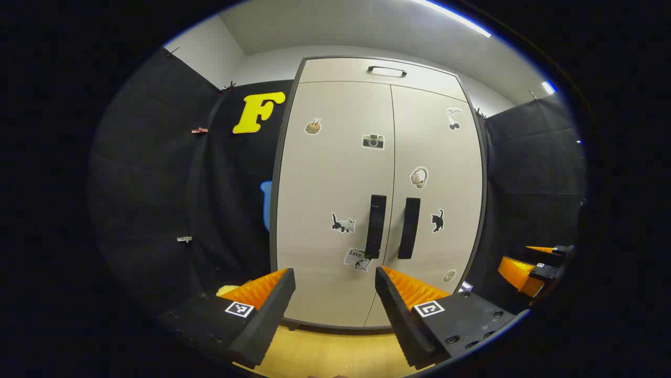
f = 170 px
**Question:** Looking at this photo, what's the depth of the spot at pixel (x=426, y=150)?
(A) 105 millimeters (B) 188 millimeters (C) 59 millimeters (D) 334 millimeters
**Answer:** (D)

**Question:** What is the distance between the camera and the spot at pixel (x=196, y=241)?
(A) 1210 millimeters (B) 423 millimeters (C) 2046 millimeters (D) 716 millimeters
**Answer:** (D)

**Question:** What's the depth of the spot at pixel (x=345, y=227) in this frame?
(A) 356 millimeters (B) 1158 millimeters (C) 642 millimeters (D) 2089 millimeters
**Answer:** (A)

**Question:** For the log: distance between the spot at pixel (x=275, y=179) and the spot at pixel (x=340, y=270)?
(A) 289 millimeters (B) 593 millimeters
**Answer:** (A)

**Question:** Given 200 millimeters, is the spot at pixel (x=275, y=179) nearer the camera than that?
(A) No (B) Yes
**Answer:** (A)

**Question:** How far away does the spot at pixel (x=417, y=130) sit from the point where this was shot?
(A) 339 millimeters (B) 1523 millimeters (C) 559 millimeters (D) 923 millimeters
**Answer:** (A)

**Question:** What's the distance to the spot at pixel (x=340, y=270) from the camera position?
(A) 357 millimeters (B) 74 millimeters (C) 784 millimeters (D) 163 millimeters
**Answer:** (A)

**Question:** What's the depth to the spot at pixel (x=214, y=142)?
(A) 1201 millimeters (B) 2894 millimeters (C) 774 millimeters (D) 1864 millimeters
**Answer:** (C)

